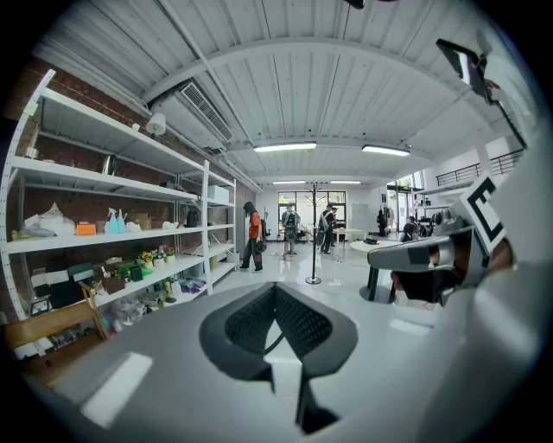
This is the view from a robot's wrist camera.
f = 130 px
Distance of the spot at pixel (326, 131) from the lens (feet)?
7.5 feet

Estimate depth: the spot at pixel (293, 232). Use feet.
12.7 feet

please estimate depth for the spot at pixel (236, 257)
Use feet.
8.9 feet

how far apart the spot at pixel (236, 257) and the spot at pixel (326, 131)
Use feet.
10.7 feet

